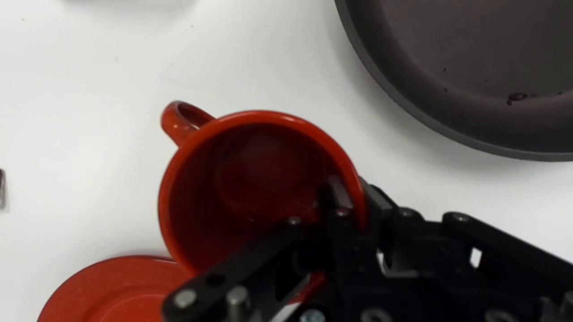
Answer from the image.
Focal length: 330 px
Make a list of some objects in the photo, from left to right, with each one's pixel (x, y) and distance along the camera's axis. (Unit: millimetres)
1. red saucer: [133, 288], 328 mm
2. black frying pan: [495, 76], 270 mm

